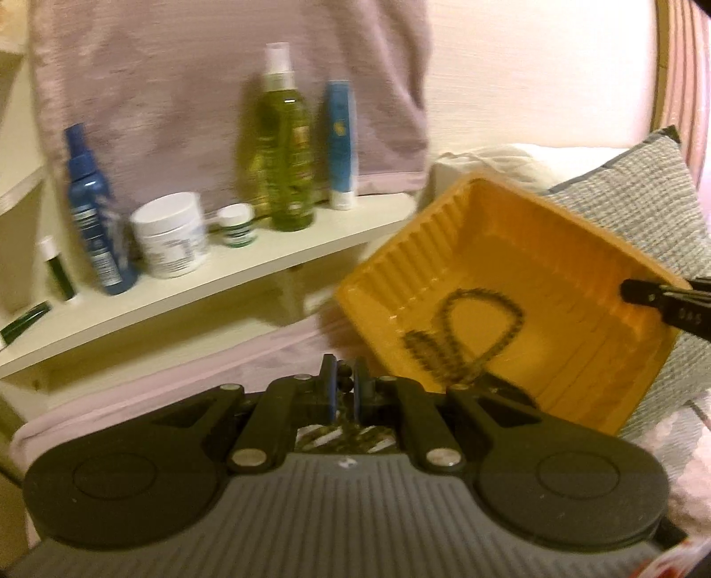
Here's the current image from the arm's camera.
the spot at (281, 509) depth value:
5 centimeters
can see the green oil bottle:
yes
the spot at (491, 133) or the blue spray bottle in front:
the blue spray bottle
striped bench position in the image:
not in view
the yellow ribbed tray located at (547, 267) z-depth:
29 centimeters
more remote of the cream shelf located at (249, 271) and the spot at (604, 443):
the cream shelf located at (249, 271)
